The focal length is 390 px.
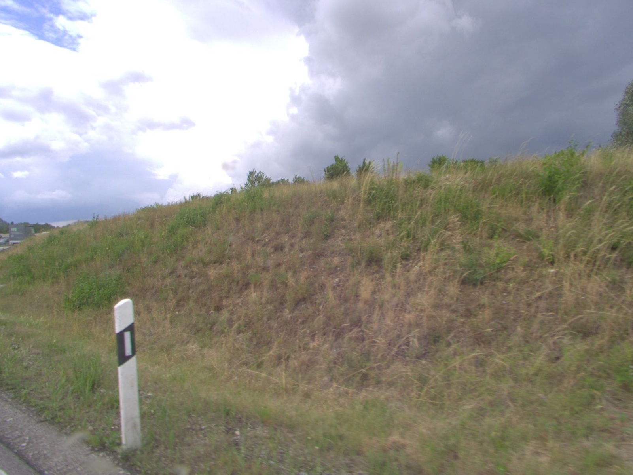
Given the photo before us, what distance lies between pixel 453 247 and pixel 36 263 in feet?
54.2

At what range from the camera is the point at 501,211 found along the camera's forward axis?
273 inches

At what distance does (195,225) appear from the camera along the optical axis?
12459 millimetres

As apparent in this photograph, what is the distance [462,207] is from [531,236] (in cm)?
137

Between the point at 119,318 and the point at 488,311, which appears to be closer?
the point at 488,311

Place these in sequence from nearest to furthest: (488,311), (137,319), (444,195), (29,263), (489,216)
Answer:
(488,311) → (489,216) → (444,195) → (137,319) → (29,263)

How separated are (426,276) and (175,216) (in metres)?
10.6

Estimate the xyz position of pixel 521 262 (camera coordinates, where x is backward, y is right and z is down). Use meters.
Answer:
(-5.85, 3.12, 0.36)

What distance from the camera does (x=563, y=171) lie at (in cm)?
711

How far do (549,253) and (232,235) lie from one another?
24.4ft

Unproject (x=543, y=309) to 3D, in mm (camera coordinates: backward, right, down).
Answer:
(-5011, 2972, 908)

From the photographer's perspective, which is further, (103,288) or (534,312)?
(103,288)

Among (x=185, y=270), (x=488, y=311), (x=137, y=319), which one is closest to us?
(x=488, y=311)

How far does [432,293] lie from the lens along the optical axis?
5890mm

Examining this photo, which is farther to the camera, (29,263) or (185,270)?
(29,263)

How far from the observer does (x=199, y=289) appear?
8.77 m

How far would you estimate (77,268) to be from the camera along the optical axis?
45.7 ft

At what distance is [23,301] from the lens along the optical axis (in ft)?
38.2

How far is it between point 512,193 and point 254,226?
628cm

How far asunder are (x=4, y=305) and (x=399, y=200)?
1144cm

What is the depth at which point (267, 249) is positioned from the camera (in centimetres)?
904

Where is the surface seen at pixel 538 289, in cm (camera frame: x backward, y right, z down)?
(-536, 311, 71)

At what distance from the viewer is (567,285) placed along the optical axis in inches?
200
